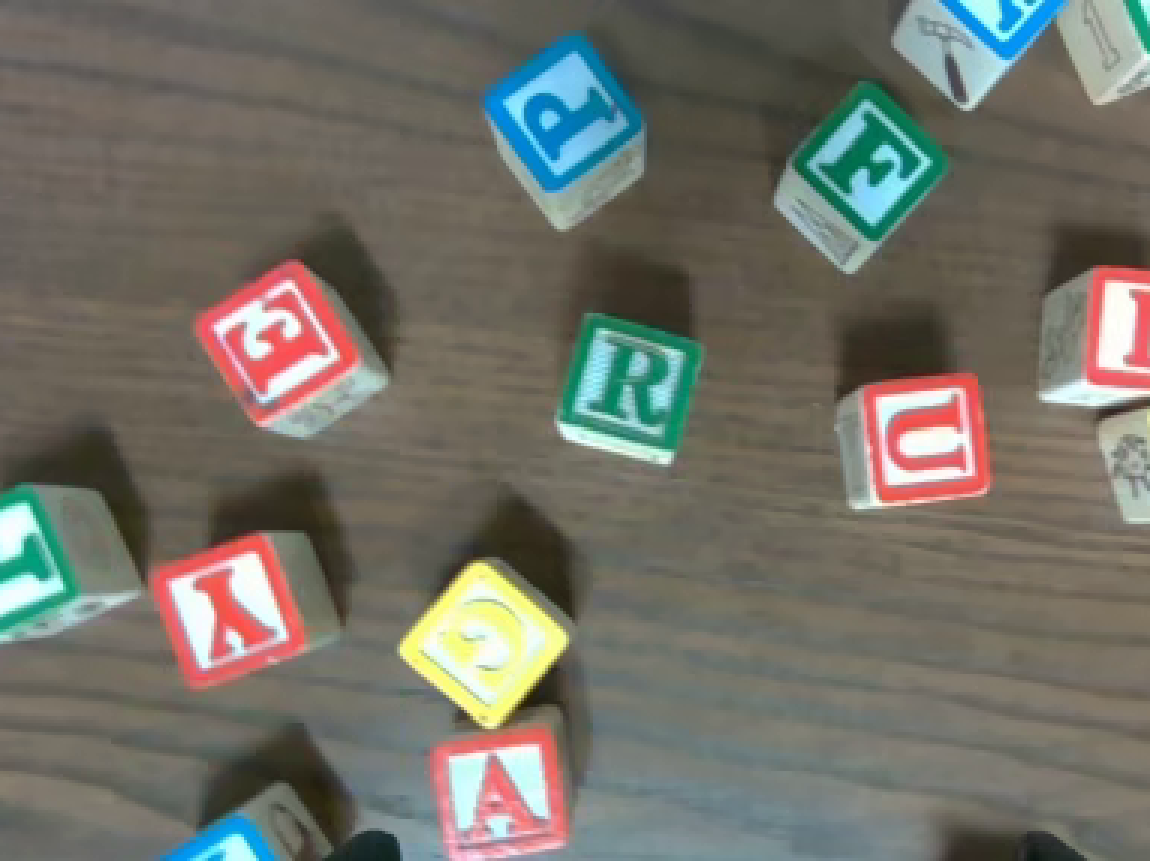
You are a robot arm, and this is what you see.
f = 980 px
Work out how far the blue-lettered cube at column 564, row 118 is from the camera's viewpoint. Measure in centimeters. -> Around 23.4 centimeters.
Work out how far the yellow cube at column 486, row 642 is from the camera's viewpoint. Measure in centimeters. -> Around 23.4 centimeters.
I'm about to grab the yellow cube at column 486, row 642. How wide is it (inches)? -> Looks like 1.2 inches.
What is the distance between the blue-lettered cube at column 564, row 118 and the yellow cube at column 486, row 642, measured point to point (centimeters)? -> They're about 12.7 centimeters apart.
